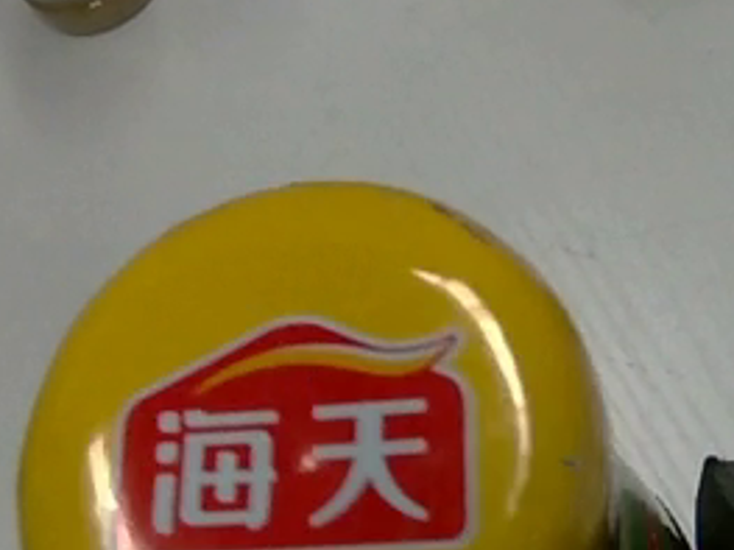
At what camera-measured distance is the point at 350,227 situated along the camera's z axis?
76 mm

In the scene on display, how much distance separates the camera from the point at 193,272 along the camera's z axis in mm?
77

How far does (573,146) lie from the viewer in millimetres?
271

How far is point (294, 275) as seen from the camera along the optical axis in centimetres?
7.5

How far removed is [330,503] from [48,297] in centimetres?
23.8

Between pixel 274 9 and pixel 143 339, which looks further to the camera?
pixel 274 9

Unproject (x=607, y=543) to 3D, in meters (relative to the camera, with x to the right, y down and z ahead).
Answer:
(0.016, 0.018, 0.071)

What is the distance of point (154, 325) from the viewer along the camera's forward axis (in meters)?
0.075

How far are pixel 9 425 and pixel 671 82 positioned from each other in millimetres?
184

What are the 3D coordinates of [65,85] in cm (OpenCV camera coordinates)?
(-8.2, -5.2, 31.6)

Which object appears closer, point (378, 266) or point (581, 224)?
point (378, 266)

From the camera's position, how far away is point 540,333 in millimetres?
70

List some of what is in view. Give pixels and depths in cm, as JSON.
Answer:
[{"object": "slim yellow-capped bottle", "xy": [313, 473], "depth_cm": 6.7}]

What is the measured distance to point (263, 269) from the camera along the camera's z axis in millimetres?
75

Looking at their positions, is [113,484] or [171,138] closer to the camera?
[113,484]

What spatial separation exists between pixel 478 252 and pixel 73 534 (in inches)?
1.23

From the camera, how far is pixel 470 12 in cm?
29.4

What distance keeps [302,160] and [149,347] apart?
0.216 metres
